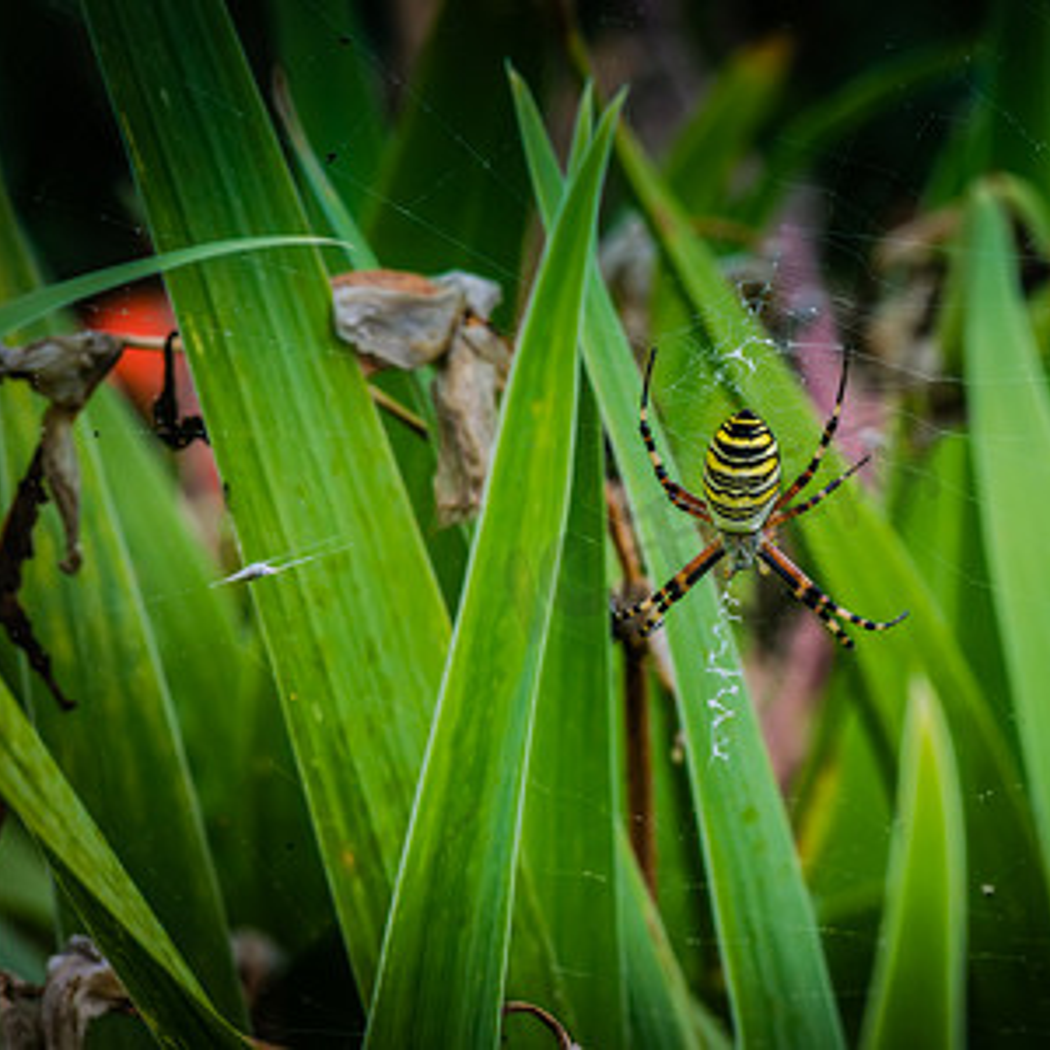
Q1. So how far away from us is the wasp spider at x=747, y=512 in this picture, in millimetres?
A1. approximately 207 millimetres

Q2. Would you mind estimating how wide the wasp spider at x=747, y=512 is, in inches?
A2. approximately 1.5 inches

